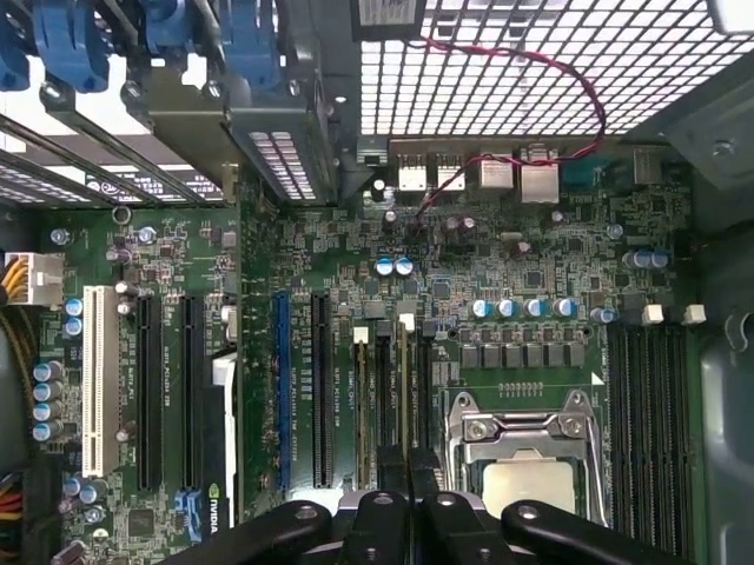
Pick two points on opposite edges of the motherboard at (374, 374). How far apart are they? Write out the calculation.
Actual size ≈ 30.9 cm
Opposite edges: (48, 387), (692, 362)
Apparent size = √((692 − 48)² + (387 − 362)²) = 644 px
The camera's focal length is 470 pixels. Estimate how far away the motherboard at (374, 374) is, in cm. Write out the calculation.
Distance from the camera = focal length × actual size ÷ apparent size = 470 × 30.9 ÷ 644 = 22.6 cm
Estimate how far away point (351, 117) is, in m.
0.17
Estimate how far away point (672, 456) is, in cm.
22.5
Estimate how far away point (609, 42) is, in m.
0.12
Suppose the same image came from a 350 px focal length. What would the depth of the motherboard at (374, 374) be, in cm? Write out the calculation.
Distance from the camera = focal length × actual size ÷ apparent size = 350 × 30.9 ÷ 644 = 16.8 cm
